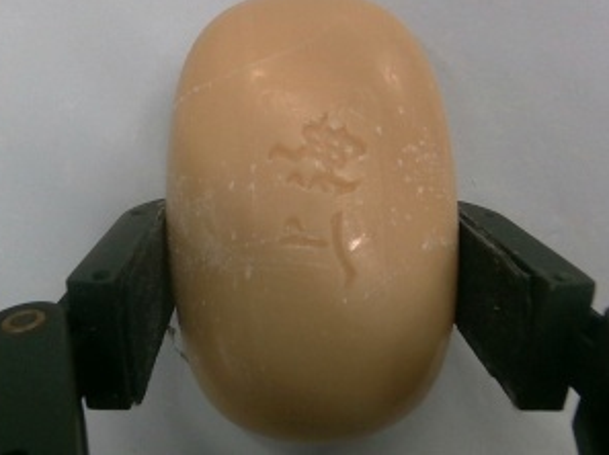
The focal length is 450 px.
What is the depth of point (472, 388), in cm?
10.0
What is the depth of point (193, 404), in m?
0.089
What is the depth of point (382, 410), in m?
0.073
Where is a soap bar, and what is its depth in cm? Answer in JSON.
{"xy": [312, 195], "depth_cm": 6.9}
